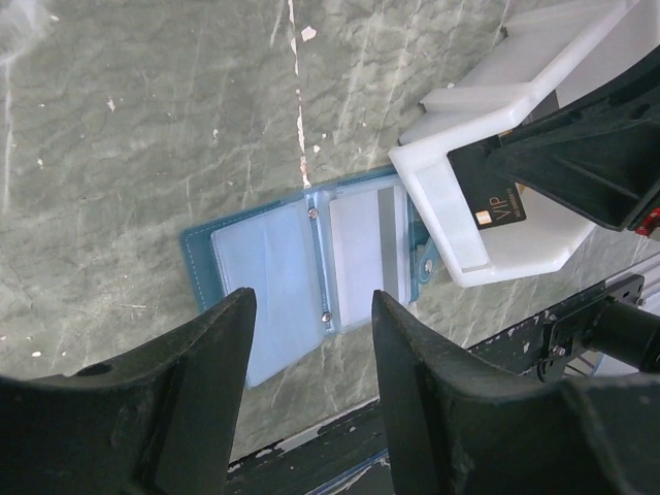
Query: Suppose two grippers wait at opposite side edges of the image. Which one, left or right, has the longer reach to the black VIP card at pixel <491, 195>?
Result: left
Query: If a wipe transition reveals the image starting from the right edge, is the gripper revealed after or before the black VIP card at pixel <491, 195>?
Result: after
